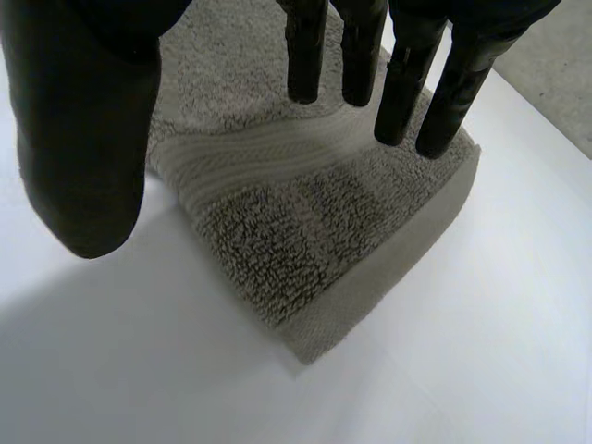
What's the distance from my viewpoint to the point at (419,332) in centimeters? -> about 20.3 cm
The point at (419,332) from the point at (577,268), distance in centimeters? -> about 21.1 cm
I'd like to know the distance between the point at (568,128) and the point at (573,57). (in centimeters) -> about 9.7 cm
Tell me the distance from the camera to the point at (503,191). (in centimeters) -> about 33.4 cm
